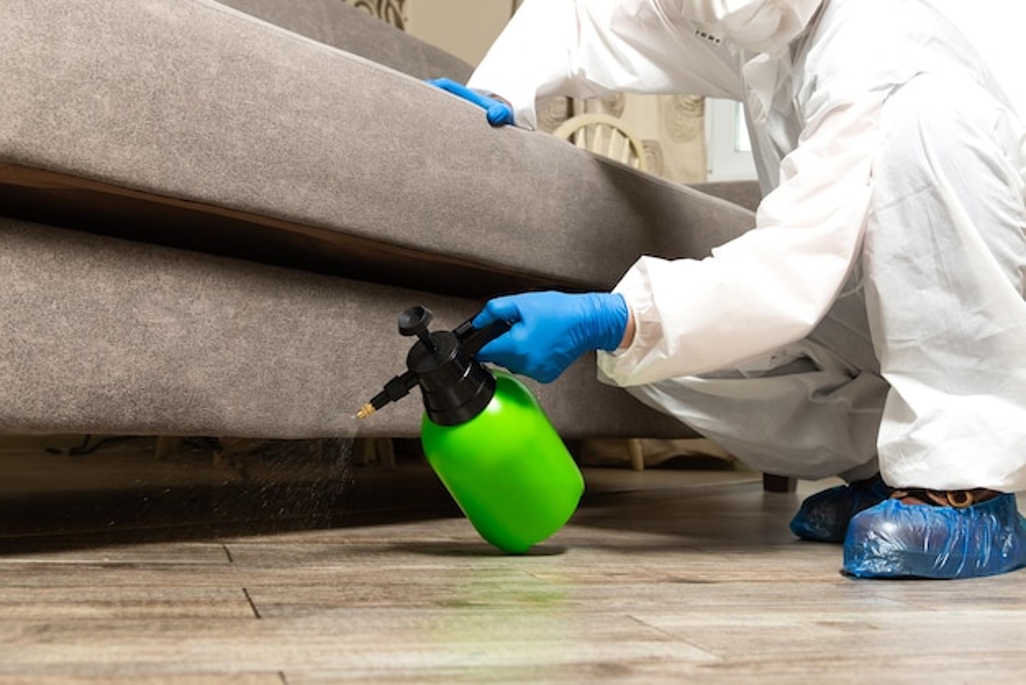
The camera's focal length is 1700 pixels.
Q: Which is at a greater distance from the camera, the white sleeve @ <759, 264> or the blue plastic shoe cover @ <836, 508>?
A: The blue plastic shoe cover.
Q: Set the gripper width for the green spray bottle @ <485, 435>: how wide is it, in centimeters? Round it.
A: 12 cm.
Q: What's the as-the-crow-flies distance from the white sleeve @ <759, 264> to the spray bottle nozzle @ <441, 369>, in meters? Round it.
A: 0.38 m.
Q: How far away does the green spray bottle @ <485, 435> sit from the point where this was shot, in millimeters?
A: 1737 mm.
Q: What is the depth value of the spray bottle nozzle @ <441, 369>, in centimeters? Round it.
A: 172 cm.
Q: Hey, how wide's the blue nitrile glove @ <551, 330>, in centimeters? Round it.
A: 9 cm.
